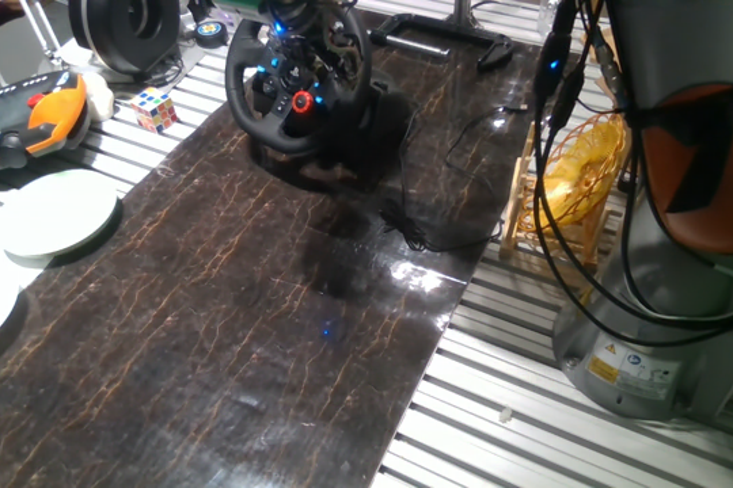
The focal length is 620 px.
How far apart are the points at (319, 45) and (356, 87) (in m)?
0.093
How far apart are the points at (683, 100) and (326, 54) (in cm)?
48.3
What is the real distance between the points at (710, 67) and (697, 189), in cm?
9.1
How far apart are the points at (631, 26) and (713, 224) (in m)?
0.165
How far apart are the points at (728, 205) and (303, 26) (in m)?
0.514
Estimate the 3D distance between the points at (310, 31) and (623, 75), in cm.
40.3
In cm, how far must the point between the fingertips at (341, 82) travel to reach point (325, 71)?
3.0
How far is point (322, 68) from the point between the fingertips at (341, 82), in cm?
3.4
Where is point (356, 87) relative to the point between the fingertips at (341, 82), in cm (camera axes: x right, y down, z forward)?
2.2, 1.4, -2.5
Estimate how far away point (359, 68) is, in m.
0.840
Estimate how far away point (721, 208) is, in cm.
47.6
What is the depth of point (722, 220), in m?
0.480
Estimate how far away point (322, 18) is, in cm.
77.4
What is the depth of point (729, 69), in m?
0.444
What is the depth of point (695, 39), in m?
0.446
